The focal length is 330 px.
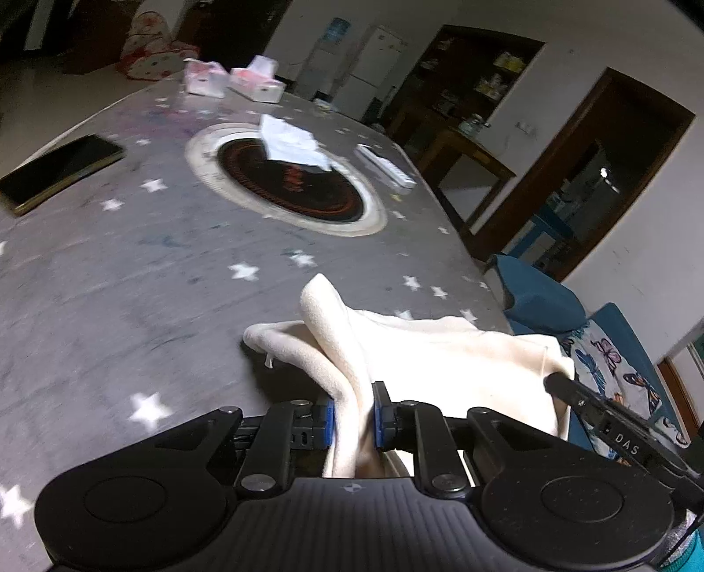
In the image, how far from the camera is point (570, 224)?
3142 millimetres

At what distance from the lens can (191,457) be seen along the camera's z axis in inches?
2.48

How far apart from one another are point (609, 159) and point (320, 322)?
421.9cm

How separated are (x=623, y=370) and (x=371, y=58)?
14.154 feet

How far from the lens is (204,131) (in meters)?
0.415

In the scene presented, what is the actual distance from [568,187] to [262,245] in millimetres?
3831

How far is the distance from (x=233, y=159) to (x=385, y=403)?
41.3 centimetres

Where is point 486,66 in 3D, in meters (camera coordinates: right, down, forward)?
(1.489, -2.737, 2.694)

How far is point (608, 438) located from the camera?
16.1 cm

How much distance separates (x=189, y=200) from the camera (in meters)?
0.294

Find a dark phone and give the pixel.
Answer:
(57,172)

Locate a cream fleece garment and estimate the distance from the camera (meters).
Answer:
(440, 357), 0.208 meters

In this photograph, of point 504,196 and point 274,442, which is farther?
point 504,196

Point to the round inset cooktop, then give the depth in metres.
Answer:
(286, 181), 0.431 metres

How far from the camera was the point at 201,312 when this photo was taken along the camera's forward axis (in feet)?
0.721

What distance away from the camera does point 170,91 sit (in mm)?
476

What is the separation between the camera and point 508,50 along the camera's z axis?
7.599ft

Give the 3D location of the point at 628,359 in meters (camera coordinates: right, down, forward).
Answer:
(1.318, 0.239, 1.143)

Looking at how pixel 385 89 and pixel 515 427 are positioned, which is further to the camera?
pixel 385 89

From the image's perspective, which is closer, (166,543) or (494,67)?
(166,543)

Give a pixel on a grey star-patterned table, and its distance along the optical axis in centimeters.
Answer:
(132, 273), 20.7 centimeters
